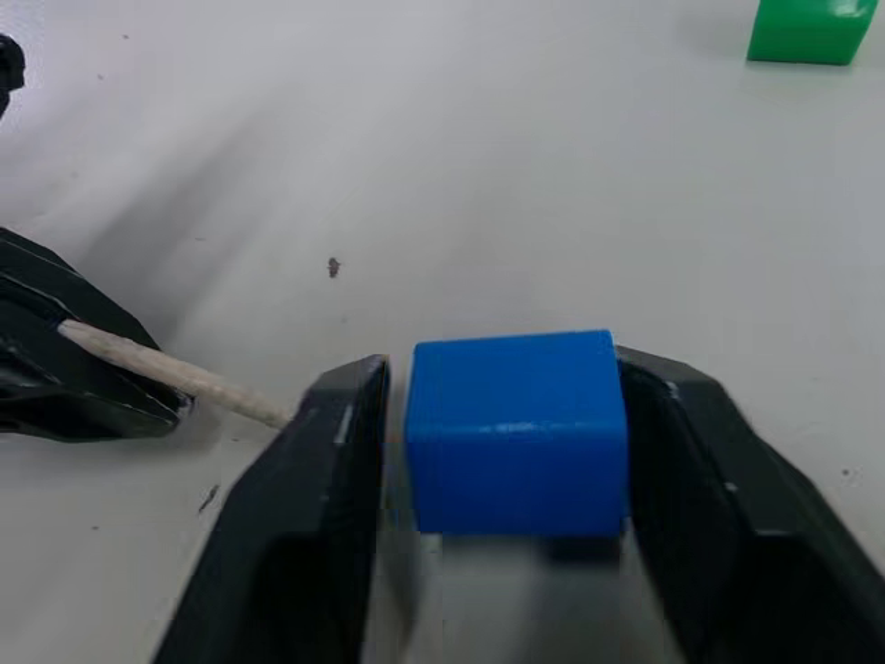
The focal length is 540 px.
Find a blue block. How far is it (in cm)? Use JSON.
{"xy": [516, 429], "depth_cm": 7.5}
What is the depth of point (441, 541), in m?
0.089
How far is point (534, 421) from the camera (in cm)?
7.6
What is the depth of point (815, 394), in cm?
9.3
